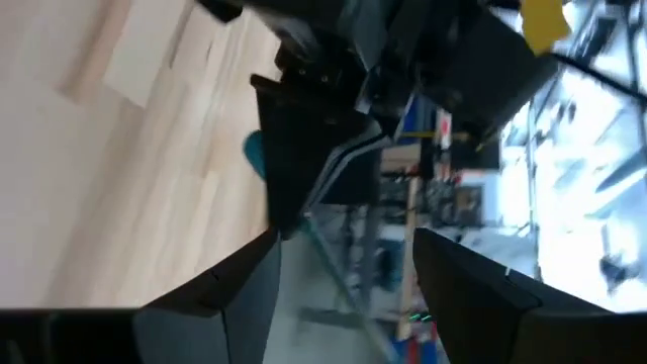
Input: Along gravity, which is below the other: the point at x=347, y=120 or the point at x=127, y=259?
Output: point at x=127, y=259
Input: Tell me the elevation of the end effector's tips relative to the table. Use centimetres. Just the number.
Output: 22.0
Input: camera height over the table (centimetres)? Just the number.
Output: 24.8
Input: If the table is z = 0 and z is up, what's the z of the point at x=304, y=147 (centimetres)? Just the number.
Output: 18.6
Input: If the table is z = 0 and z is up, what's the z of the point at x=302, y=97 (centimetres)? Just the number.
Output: 18.8
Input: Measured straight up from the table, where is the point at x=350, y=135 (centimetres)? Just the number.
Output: 20.8
